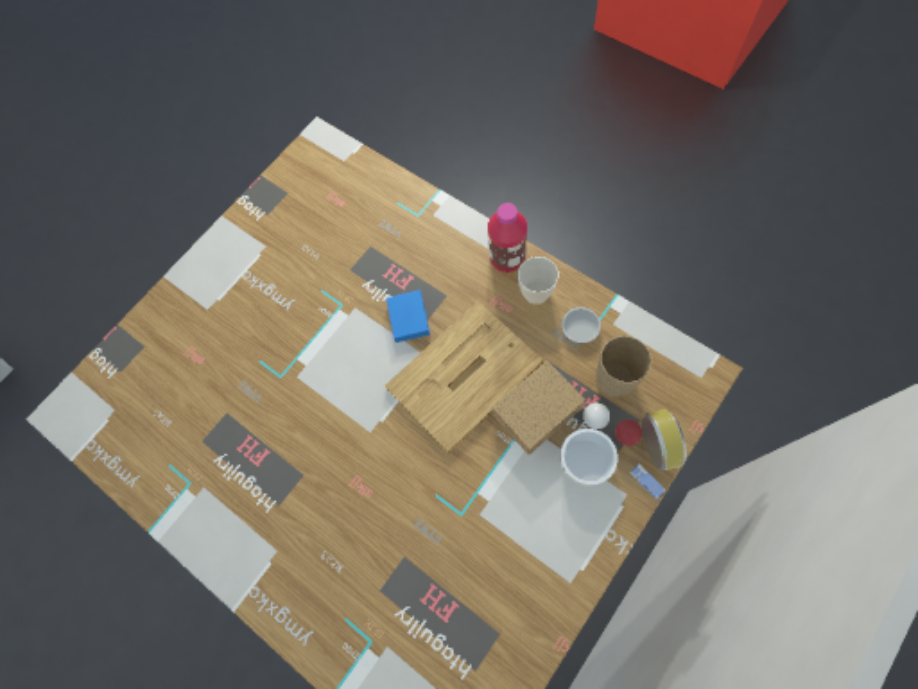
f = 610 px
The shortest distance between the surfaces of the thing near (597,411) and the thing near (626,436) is 1.3cm.
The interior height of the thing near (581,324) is 1.3cm.
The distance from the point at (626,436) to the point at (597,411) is 5.5cm.
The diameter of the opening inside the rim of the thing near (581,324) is 5.7cm.
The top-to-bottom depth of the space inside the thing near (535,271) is 6.6cm.
